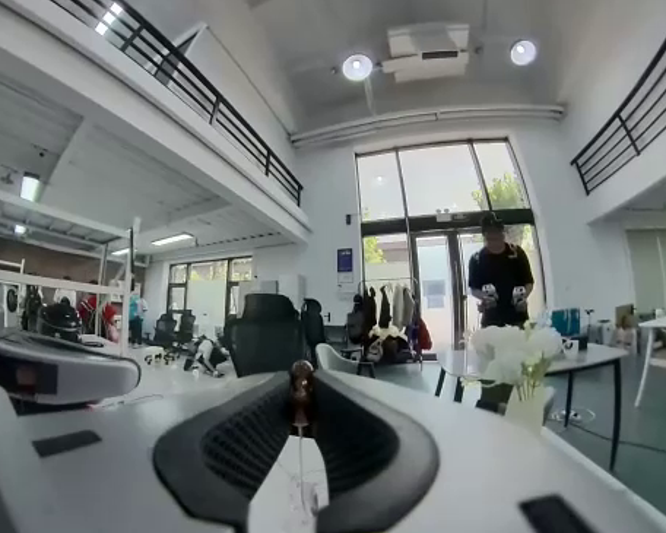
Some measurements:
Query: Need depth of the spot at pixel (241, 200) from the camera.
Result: 249.3cm
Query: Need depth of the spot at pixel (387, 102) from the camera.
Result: 417.7cm
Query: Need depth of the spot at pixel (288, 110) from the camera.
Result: 416.0cm
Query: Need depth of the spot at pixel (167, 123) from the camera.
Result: 136.5cm
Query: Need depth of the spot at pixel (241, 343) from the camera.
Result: 101.4cm
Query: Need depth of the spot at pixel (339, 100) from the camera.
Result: 449.0cm
